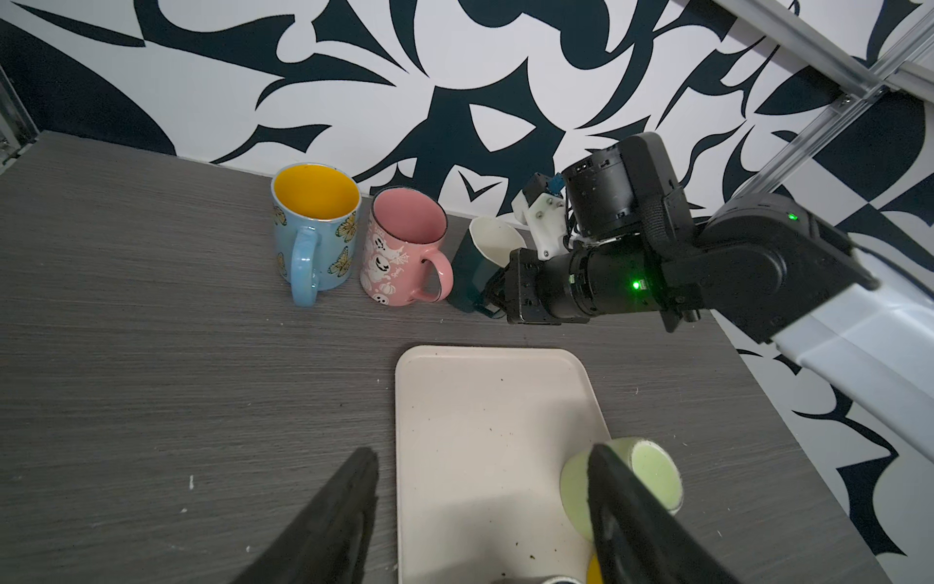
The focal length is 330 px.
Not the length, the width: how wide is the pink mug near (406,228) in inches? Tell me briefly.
It's about 3.5 inches across.
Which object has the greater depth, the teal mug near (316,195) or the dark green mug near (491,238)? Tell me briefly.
It's the dark green mug.
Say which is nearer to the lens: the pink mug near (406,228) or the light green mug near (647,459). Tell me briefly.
Going with the light green mug.
